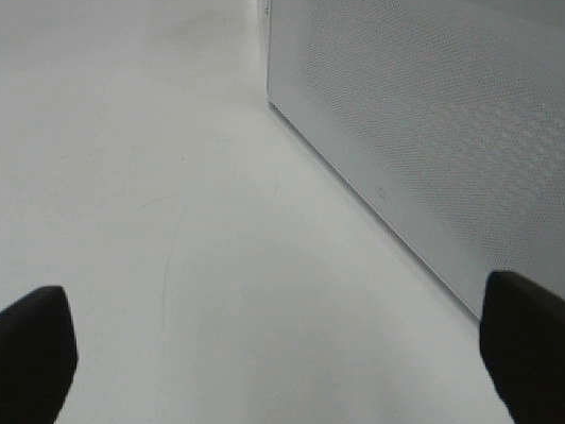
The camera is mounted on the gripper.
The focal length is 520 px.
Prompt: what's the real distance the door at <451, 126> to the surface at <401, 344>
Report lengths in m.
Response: That's roughly 0.163 m.

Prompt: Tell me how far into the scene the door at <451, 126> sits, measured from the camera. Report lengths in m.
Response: I'd estimate 0.334 m.

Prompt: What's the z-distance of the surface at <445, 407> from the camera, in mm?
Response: Looks like 365 mm.

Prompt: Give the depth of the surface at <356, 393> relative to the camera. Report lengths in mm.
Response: Around 367 mm.

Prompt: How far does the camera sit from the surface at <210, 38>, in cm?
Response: 61.7 cm from the camera.

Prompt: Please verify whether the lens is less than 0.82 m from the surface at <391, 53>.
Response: Yes

